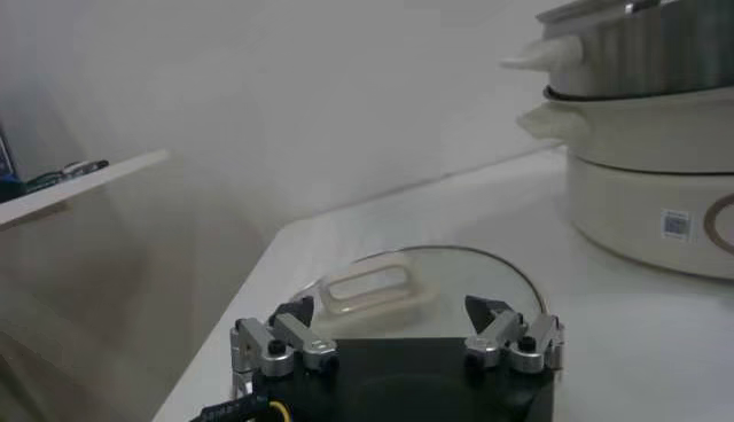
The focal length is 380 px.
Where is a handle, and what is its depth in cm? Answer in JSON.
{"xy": [554, 54], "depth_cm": 29.5}
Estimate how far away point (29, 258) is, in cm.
80.8
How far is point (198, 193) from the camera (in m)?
0.732
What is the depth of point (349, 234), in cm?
59.3
